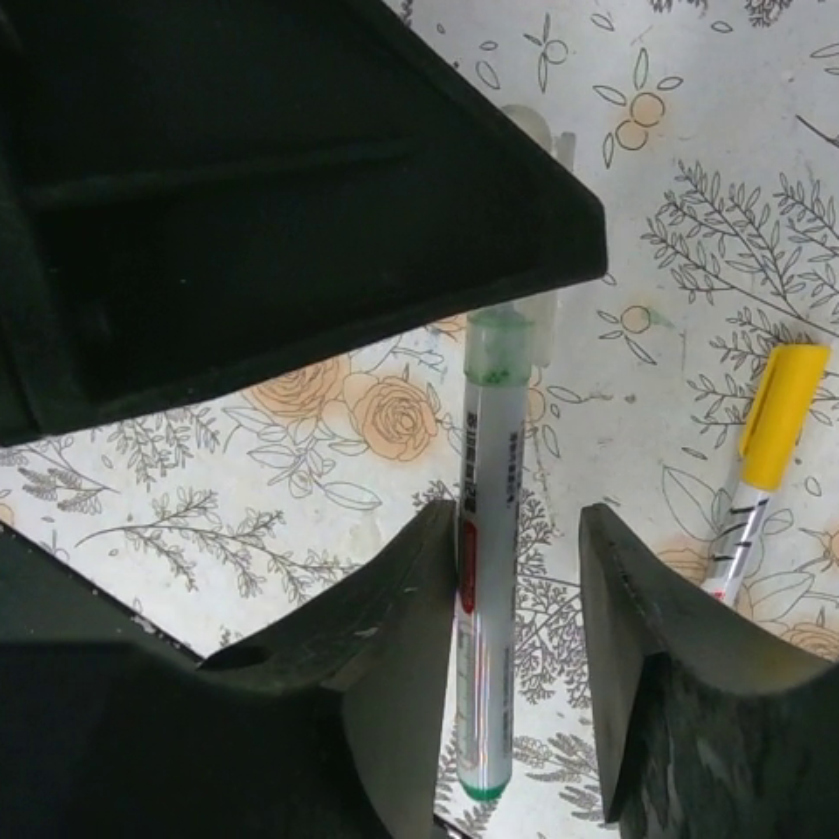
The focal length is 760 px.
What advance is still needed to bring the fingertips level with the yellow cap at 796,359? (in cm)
Something like 6.2 cm.
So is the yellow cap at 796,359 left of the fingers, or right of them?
Right for the yellow cap at 796,359.
